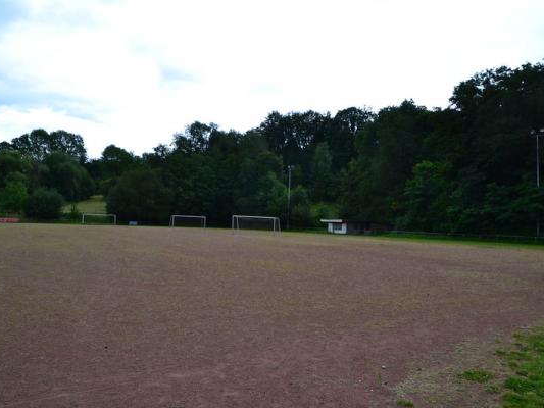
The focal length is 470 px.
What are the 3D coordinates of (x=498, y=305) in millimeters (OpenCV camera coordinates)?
(5391, 2417, 11104)

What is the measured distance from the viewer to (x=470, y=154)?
159ft

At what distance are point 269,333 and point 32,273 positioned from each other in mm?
9417

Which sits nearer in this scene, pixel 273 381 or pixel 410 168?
pixel 273 381

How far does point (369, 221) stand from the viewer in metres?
70.7

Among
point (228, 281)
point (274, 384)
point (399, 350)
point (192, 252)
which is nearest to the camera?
point (274, 384)

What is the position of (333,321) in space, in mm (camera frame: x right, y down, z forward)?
(1197, 2304, 9163)

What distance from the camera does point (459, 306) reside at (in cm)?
1092

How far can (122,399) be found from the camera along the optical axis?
203 inches

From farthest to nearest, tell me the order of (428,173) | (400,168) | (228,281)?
1. (400,168)
2. (428,173)
3. (228,281)

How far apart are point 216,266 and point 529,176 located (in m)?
36.8

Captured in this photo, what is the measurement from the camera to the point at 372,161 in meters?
78.8

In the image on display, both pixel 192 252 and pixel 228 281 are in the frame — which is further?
pixel 192 252

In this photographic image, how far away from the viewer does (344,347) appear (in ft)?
24.4

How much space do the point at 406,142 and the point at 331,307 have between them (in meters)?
65.7

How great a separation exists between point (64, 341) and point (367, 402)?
486 centimetres

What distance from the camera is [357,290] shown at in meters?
12.9

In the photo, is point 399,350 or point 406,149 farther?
point 406,149

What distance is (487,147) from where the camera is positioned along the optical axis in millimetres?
45147

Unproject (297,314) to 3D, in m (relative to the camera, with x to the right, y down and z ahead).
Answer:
(0.53, 2.31, 9.77)

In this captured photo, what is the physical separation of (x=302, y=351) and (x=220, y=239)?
94.7 feet

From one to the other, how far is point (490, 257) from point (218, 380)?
2178 centimetres

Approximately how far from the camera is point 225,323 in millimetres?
8810
